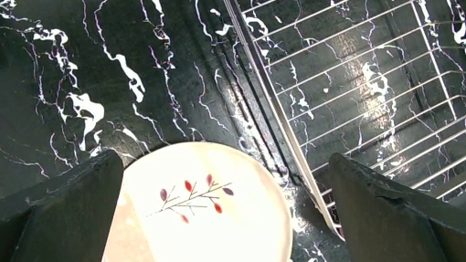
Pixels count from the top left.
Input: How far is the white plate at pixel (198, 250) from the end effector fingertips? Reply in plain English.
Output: That's about 25.9 cm.
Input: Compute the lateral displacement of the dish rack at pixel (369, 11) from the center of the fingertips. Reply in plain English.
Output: 15.9 cm right, more or less.
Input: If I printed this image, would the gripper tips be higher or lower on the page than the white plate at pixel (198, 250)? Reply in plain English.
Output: The gripper tips are higher in the image.
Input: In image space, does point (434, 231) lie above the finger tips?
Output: No.
